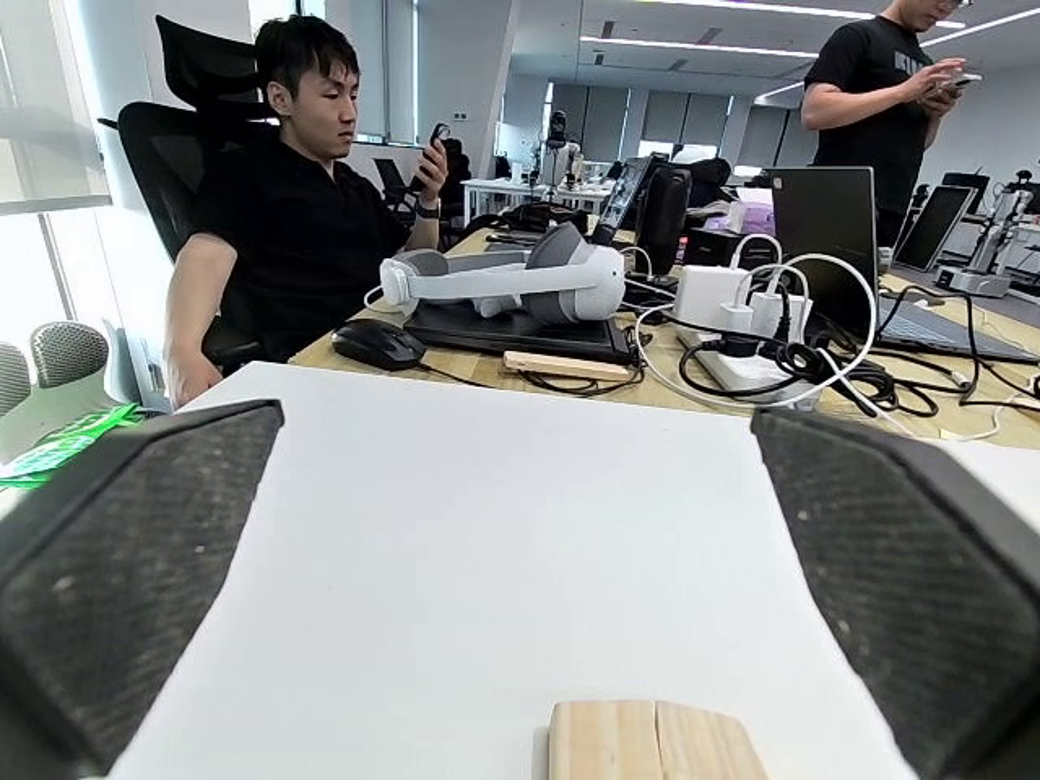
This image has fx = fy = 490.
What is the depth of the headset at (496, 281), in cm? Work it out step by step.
Actual size ~ 28.2 cm
Endpoints: (383, 294), (622, 267)
Size in the image = sqrt((622 - 383)**2 + (294 - 267)**2) = 241 px
Depth = focal length * actual size / size in the image = 490 * 28.2 / 241 = 57.3 cm
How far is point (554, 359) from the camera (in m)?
0.524
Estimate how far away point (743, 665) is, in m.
0.228
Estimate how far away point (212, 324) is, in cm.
87.0
